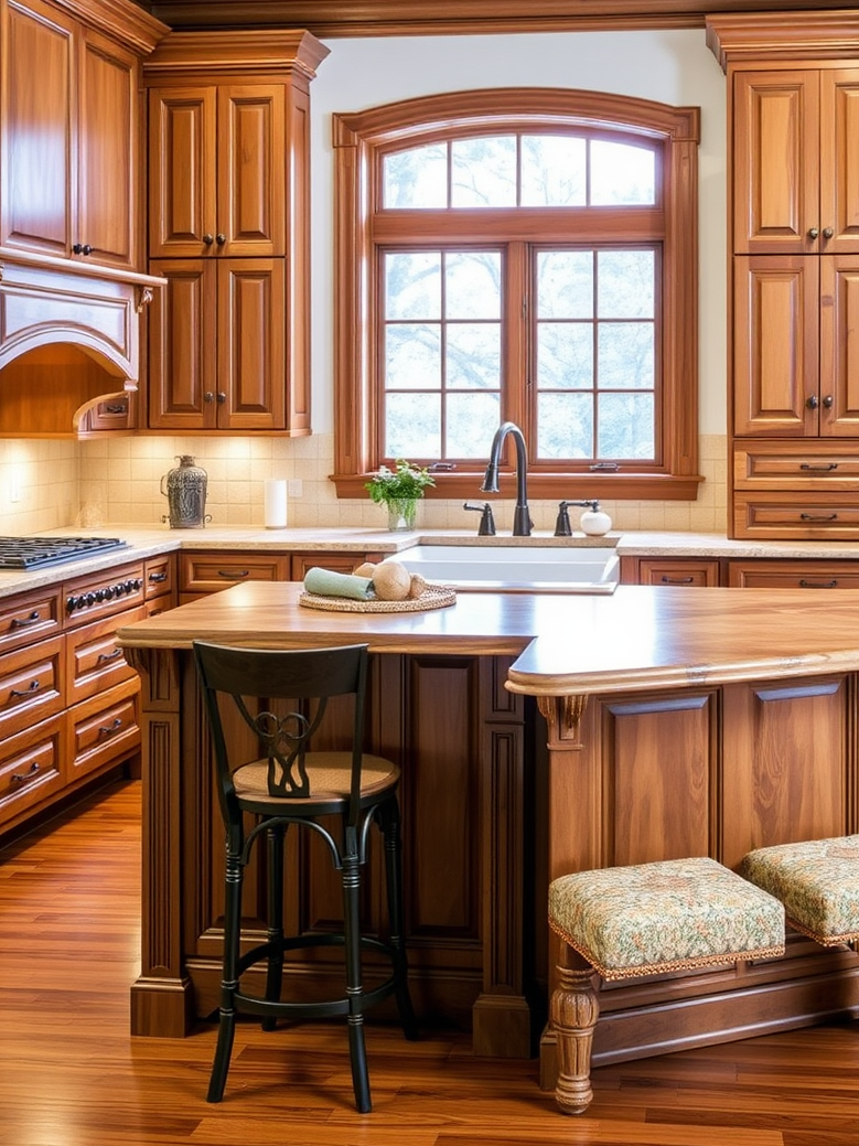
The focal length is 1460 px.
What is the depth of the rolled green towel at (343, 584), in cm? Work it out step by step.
Endpoints: (304, 579), (374, 593)
Physical size ~ 17.8 cm
Size in the image = sqrt((374 - 304)**2 + (593 - 579)**2) = 71 px
Depth = focal length * physical size / size in the image = 1460 * 17.8 / 71 = 366.0 cm
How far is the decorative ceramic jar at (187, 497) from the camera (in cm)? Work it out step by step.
Endpoints: (183, 455), (183, 529)
Physical size ~ 30.6 cm
Size in the image = 529 - 455 = 74 px
Depth = focal length * physical size / size in the image = 1460 * 30.6 / 74 = 603.7 cm
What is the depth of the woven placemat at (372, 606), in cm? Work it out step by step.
Endpoints: (300, 605), (457, 598)
Physical size ~ 38.4 cm
Size in the image = sqrt((457 - 300)**2 + (605 - 598)**2) = 157 px
Depth = focal length * physical size / size in the image = 1460 * 38.4 / 157 = 357.1 cm
